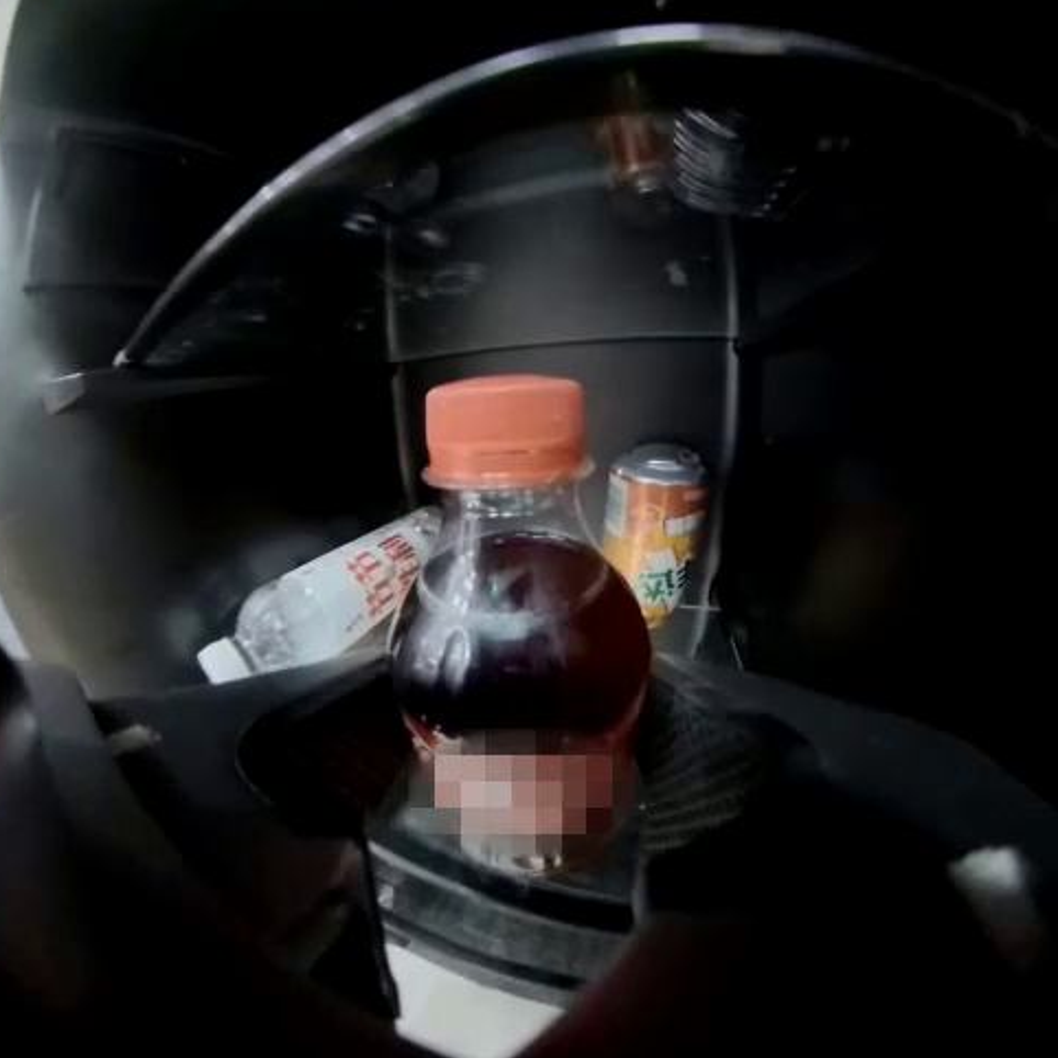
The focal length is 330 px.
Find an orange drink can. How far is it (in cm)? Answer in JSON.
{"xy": [655, 523], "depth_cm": 19.6}
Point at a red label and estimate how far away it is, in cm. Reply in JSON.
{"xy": [325, 600], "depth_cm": 18.6}
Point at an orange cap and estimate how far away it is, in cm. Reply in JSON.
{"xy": [505, 433], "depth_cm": 5.6}
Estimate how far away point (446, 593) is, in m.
0.065
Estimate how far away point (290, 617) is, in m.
0.169
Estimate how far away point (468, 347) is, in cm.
26.8
